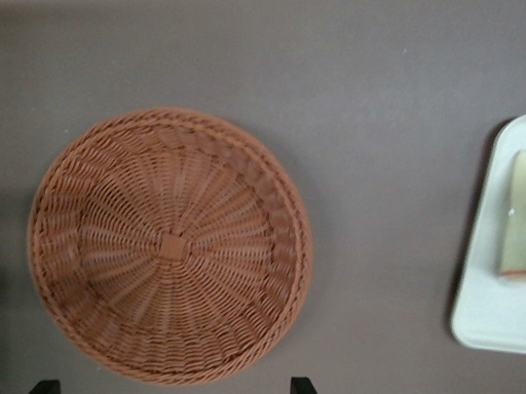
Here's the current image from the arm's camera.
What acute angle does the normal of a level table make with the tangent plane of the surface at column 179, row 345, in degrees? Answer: 42
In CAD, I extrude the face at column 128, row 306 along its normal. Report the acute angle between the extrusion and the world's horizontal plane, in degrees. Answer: 87
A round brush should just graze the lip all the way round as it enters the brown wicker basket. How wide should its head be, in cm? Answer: 27.4
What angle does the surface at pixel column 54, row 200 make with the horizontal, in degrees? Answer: 59
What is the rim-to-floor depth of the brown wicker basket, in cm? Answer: 4.7
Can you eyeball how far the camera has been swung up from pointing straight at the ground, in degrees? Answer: 7
